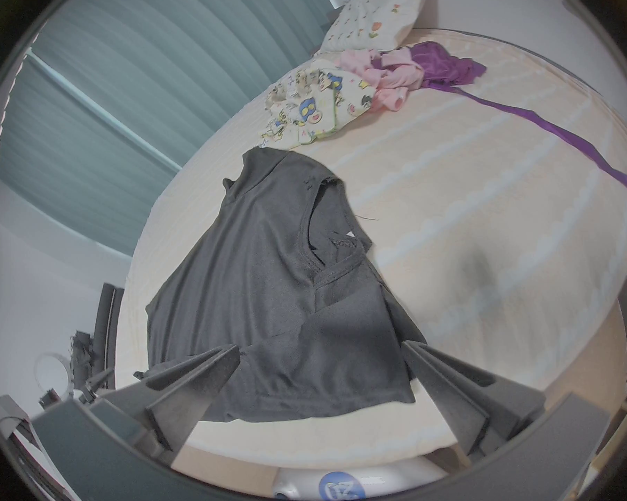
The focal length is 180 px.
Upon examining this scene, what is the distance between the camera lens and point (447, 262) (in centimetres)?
13.1

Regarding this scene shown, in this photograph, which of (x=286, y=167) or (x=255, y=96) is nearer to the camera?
(x=286, y=167)

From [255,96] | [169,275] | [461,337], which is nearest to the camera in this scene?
[461,337]

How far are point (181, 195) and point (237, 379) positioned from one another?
0.799m

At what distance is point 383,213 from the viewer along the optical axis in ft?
0.596

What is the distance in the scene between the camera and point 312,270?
0.186m

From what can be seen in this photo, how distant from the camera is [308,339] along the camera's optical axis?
0.481 ft

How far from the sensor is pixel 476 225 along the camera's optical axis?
0.419ft

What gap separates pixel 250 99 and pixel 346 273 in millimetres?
1609

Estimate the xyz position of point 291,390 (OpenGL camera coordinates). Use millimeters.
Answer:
(-20, -125, -135)

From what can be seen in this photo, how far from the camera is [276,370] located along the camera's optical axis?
14.8 cm

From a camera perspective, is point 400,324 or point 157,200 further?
point 157,200

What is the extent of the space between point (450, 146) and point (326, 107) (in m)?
0.190

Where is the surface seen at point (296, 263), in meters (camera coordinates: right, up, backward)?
(-0.018, -0.015, -0.197)

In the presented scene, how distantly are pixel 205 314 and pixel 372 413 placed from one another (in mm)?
260

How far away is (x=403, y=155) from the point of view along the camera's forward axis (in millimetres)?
198

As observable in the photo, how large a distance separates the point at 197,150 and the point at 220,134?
0.671 m

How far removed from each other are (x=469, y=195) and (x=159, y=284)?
67.5cm

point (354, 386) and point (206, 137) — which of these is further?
point (206, 137)

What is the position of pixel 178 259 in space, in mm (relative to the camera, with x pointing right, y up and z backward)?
(-345, -21, -395)

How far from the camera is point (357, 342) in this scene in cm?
13.0

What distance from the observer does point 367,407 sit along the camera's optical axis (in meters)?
0.109

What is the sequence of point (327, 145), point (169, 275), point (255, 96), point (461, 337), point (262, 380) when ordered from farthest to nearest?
point (255, 96) → point (169, 275) → point (327, 145) → point (262, 380) → point (461, 337)
